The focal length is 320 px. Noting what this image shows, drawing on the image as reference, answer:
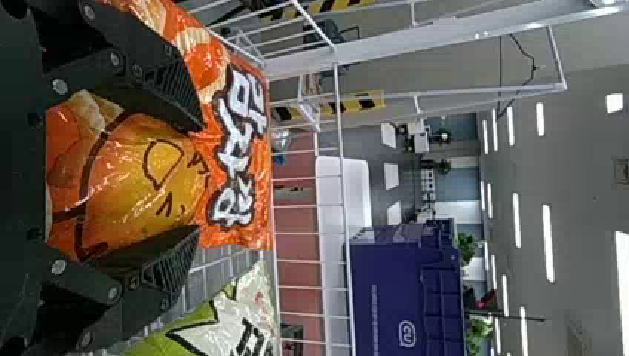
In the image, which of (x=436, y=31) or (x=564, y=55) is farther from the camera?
(x=564, y=55)

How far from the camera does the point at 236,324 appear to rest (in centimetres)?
24.2

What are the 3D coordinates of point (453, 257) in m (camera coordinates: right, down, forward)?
(0.363, 0.211, 0.838)

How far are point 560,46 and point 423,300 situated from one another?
5.055 ft

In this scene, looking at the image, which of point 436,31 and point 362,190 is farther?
point 362,190

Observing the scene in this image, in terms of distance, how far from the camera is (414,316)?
35.12 inches

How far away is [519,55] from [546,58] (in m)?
0.119

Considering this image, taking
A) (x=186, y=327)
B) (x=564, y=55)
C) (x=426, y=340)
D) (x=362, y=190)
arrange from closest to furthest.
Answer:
(x=186, y=327) < (x=426, y=340) < (x=362, y=190) < (x=564, y=55)

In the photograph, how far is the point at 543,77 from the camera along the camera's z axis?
1.544m

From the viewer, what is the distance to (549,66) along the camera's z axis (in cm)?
151.6

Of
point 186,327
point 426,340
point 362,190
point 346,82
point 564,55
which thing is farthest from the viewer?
point 346,82

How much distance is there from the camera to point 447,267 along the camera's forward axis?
0.846 meters

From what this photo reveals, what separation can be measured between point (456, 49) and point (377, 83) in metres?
0.460

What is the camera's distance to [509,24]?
0.250m

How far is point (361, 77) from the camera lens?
1.974m

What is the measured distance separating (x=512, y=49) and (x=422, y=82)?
18.06 inches

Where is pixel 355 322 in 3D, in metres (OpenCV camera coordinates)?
(0.124, 0.445, 0.976)

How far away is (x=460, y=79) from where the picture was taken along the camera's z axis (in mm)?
1751

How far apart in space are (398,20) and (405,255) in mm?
1492

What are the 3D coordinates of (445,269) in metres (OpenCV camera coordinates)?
(0.347, 0.245, 0.847)

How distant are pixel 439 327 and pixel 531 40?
4.841ft

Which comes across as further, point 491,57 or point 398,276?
point 491,57

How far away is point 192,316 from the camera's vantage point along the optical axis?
222 mm
